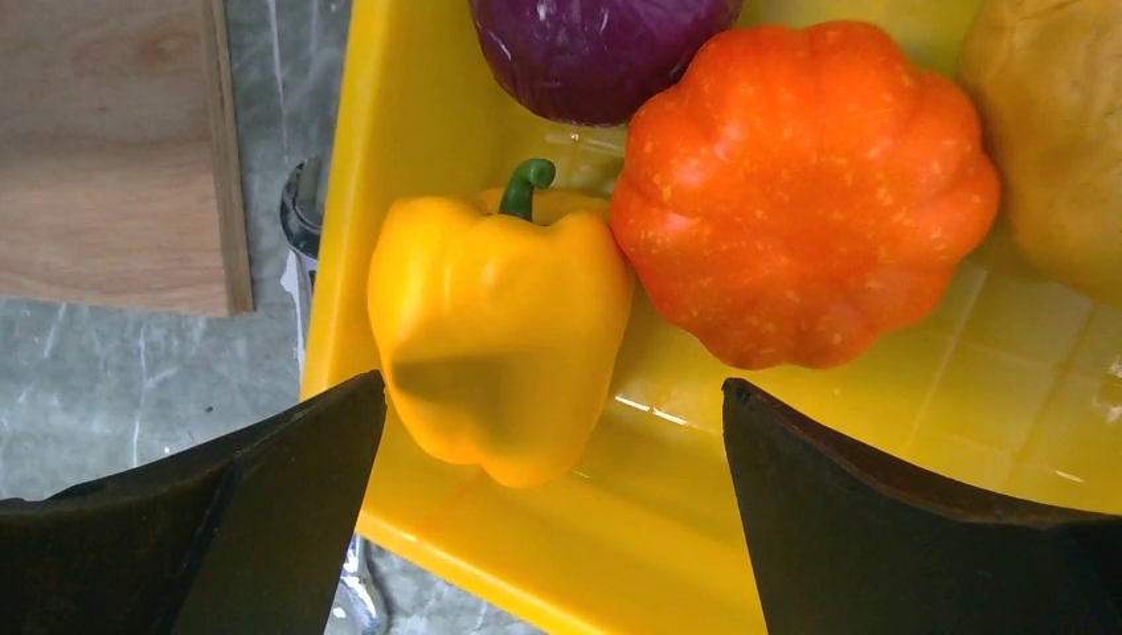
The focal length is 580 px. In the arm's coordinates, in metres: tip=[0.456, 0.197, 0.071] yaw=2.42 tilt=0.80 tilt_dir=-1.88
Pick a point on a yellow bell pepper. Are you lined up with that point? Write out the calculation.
Yellow bell pepper: at (500, 287)
Going straight down, the gripper lands at: (549, 386)
Gap right in the image ≈ -0.008 m
Gap up in the image ≈ 0.027 m
Image right, in the arm's axes = (cos(yaw), sin(yaw)) = (cos(2.42), sin(2.42)) = (-0.751, 0.661)
Image up, in the arm's axes = (-sin(yaw), cos(yaw)) = (-0.661, -0.751)
Move = gap right · image right + gap up · image up = -0.008 · (-0.751, 0.661) + 0.027 · (-0.661, -0.751) = (-0.012, -0.026) m
Goal = tip + move = (0.456, 0.197) + (-0.012, -0.026) = (0.444, 0.171) m
Distance to move = √((-0.012)² + (-0.026)²) = 0.029 m
Lined up (within 0.02 m)? 0.029 ≥ 0.02, so no
